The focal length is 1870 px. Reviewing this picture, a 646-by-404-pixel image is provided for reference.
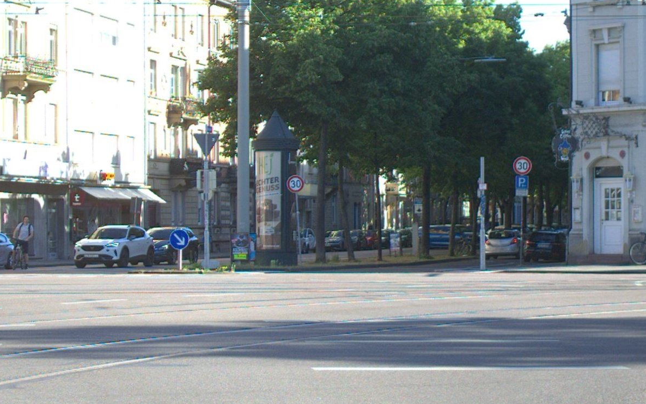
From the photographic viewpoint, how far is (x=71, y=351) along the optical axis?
18.9m

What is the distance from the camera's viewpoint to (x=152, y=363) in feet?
57.0

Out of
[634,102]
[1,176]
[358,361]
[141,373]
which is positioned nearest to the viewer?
[141,373]

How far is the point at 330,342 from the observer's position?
1985 cm

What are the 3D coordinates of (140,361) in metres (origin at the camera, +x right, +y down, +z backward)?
(-1.71, 1.49, -17.48)

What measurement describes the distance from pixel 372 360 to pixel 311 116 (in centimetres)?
5275

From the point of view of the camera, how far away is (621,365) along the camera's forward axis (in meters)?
17.9

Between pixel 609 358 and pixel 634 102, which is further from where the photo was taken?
pixel 634 102

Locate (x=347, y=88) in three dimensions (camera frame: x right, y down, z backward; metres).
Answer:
(0.91, -4.15, -68.72)

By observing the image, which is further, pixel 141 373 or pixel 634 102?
pixel 634 102

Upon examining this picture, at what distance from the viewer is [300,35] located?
67510mm

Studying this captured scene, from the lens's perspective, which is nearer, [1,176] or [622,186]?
[622,186]

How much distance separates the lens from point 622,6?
59273 millimetres

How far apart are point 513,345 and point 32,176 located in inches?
2372

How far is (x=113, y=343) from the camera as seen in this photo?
19.7m

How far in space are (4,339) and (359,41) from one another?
49.8 meters

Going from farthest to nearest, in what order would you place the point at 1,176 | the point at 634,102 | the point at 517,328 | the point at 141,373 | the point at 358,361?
the point at 1,176 → the point at 634,102 → the point at 517,328 → the point at 358,361 → the point at 141,373

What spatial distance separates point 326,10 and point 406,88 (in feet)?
15.5

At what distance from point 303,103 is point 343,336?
5040 centimetres

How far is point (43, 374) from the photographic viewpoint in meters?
16.1

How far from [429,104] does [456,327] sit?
47049 millimetres

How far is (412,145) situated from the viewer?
7986 cm

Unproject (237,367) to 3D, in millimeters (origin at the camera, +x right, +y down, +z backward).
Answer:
(-780, 1501, -17044)
